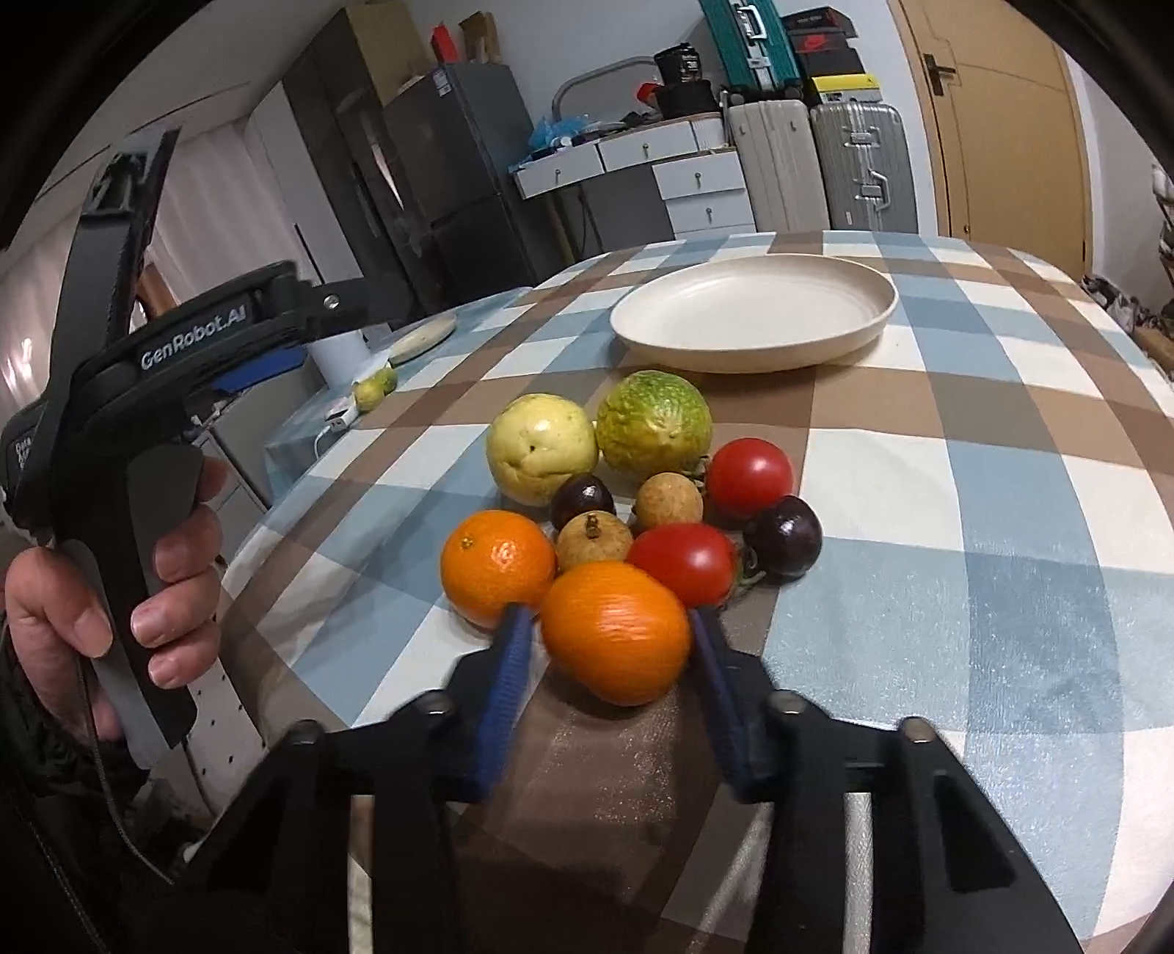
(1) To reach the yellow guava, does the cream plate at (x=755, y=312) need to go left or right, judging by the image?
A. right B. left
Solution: B. left
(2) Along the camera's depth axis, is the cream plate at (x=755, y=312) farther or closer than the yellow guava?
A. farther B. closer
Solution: A. farther
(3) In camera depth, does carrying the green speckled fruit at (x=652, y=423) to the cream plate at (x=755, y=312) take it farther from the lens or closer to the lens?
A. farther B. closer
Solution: A. farther
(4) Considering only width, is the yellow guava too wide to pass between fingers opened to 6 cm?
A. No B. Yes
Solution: A. No
